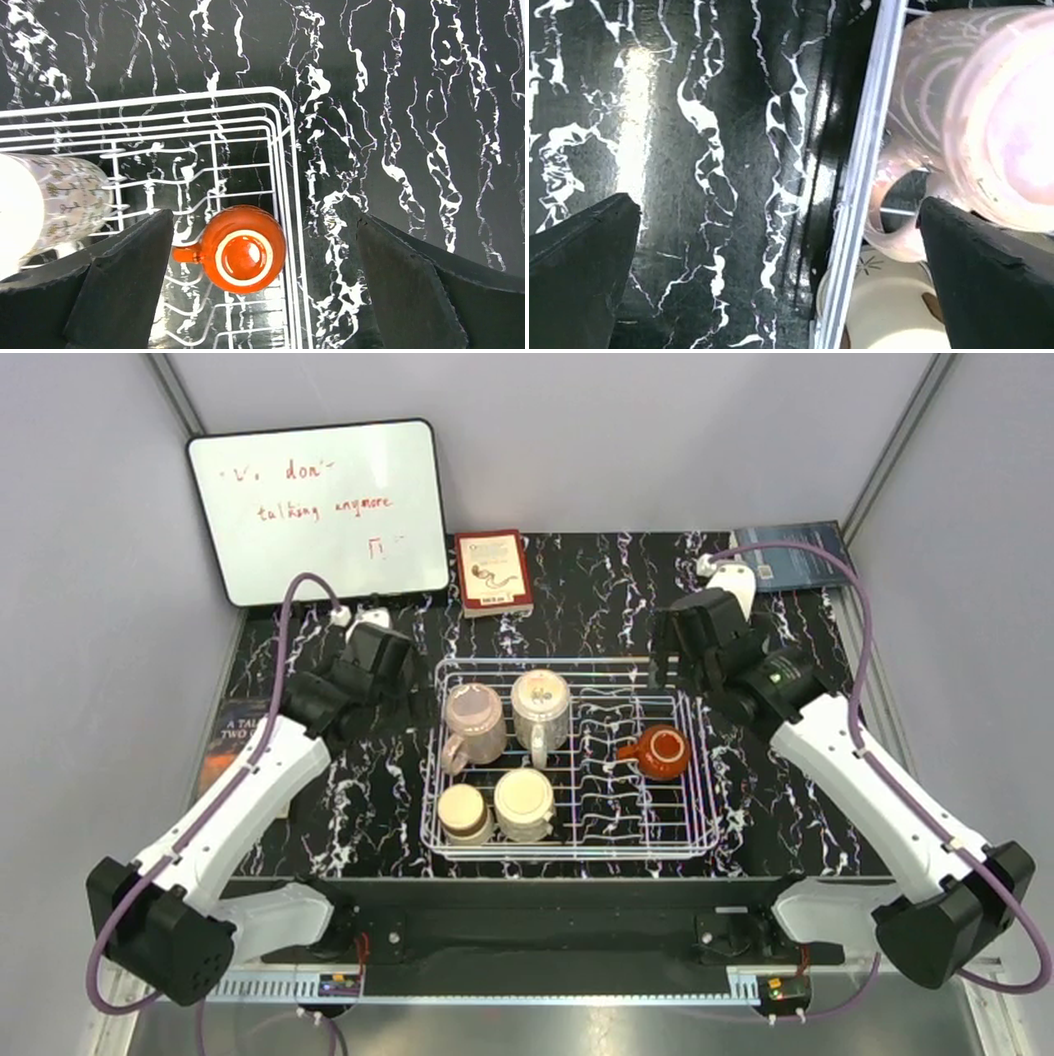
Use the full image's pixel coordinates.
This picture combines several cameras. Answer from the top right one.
Sideways adjustment for the rack seen at (867, 173), in inches?
Answer: I'd say 1.3in to the right.
Estimate the left/right move needed to align the gripper with the pinkish cup seen at (1037, 116). Answer in inches.
Answer: Best guess: 3.6in to the right.
Find the distance between the pinkish cup seen at (1037, 116) and the camera. Answer in inches.
Answer: The pinkish cup seen at (1037, 116) sits about 6.8in away.
With 3in more along my pointing direction, would I still be short of the rack seen at (867, 173)?
Answer: nope
